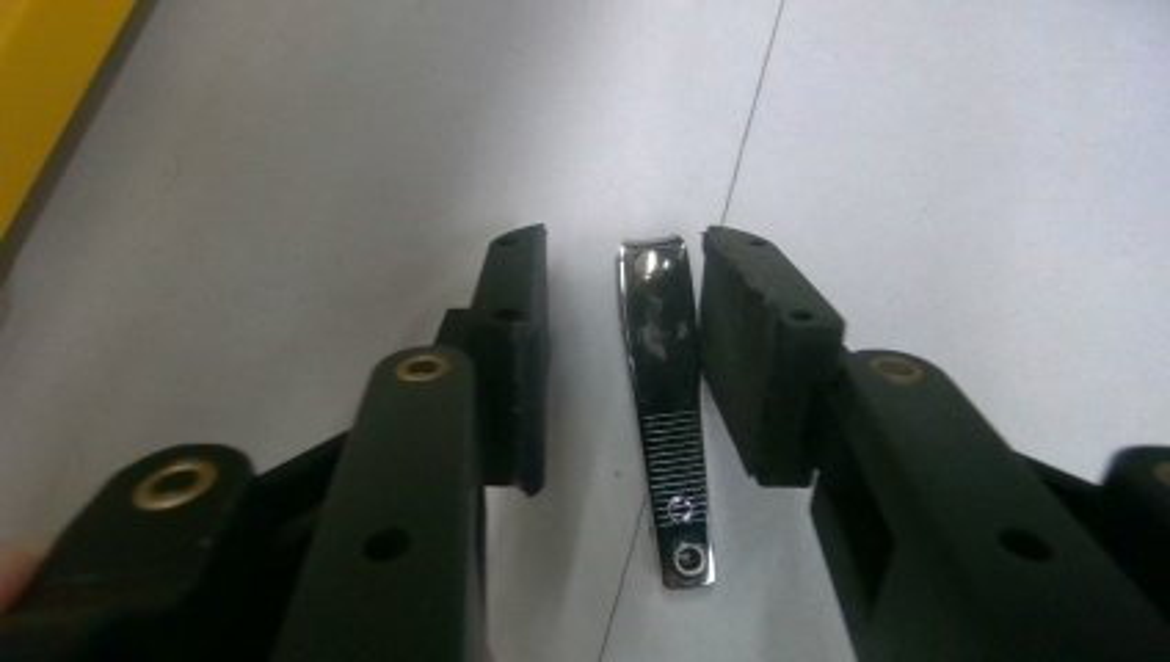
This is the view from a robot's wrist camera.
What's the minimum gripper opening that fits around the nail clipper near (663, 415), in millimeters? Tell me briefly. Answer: The true width of the nail clipper near (663, 415) is 10 millimeters.
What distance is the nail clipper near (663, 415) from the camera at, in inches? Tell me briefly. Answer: Seen from the camera, the nail clipper near (663, 415) lies at a depth of 3.9 inches.
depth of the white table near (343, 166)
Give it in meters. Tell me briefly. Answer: The white table near (343, 166) is at a depth of 0.114 meters.
